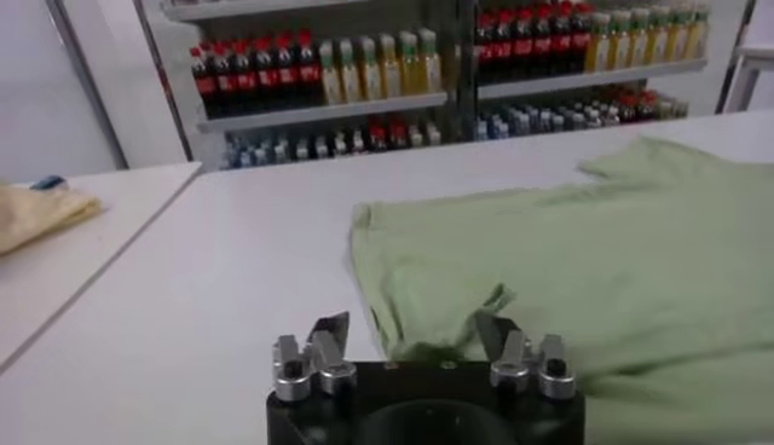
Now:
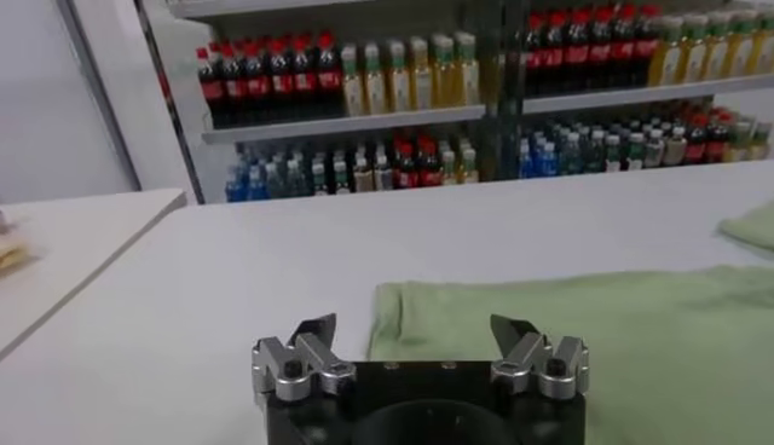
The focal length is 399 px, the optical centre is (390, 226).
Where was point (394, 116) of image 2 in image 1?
[368, 104]
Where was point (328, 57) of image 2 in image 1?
[308, 53]
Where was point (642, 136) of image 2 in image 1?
[583, 115]
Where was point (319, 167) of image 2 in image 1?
[303, 151]
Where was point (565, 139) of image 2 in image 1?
[517, 120]
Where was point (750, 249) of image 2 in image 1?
[596, 177]
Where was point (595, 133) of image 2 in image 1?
[543, 114]
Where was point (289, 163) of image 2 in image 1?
[276, 149]
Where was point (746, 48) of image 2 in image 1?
[663, 39]
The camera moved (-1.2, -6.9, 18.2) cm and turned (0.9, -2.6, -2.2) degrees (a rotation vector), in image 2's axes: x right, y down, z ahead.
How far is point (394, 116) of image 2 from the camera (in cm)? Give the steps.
Same point in image 1: (368, 104)
Lens distortion: small
Without the rotation = (368, 104) rotated by (-0.9, 2.6, 2.2) degrees = (391, 111)
Parallax in y = 111 − 116 = -5 px, too small to triangulate
Depth by eye ≈ 119.9 cm
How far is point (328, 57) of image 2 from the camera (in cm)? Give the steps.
Same point in image 1: (308, 53)
Lens distortion: small
Without the rotation = (308, 53) rotated by (-0.9, 2.6, 2.2) degrees = (334, 59)
Parallax in x = 334 − 328 = 6 px, too small to triangulate
Depth by eye ≈ 115.1 cm
